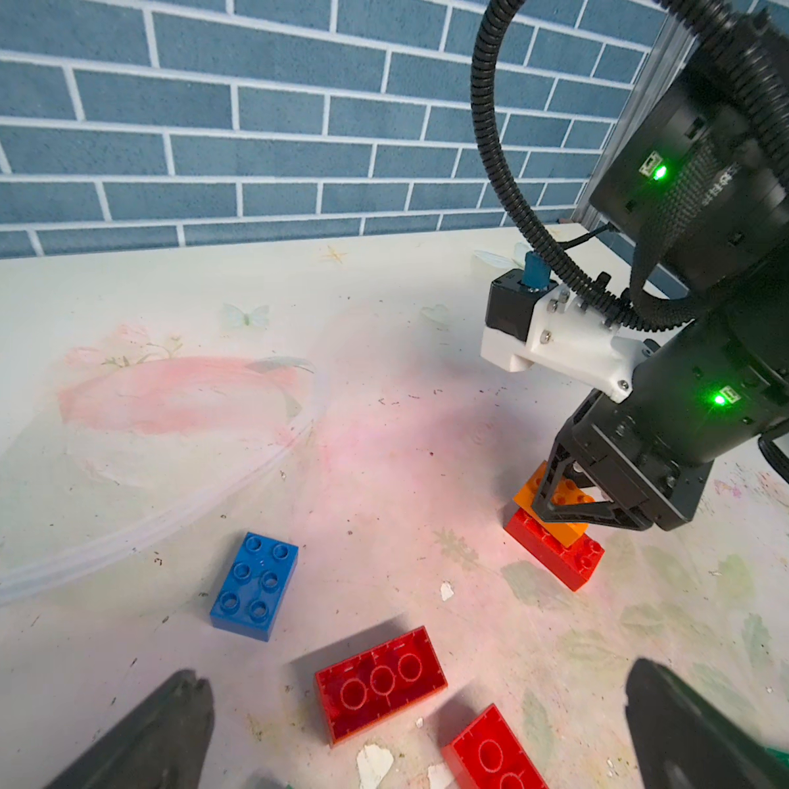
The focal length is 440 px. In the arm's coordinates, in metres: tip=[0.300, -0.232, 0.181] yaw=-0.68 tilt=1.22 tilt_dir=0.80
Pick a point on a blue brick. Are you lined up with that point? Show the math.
Blue brick: at (245, 609)
Going straight down, the gripper lands at: (330, 775)
Gap right in the picture ≈ -0.057 m
Gap up in the picture ≈ 0.064 m
Picture right, in the arm's axes = (cos(yaw), sin(yaw)) = (cos(-0.68), sin(-0.68)) = (0.778, -0.629)
Picture up, in the arm's axes = (-sin(yaw), cos(yaw)) = (0.629, 0.778)
Move = gap right × picture right + gap up × picture up = -0.057 × (0.778, -0.629) + 0.064 × (0.629, 0.778) = (-0.004, 0.086) m
Target = tip + move = (0.300, -0.232) + (-0.004, 0.086) = (0.296, -0.146) m
Distance to move = √((-0.004)² + 0.086²) = 0.086 m
Lined up (within 0.02 m)? 0.086 ≥ 0.02, so no
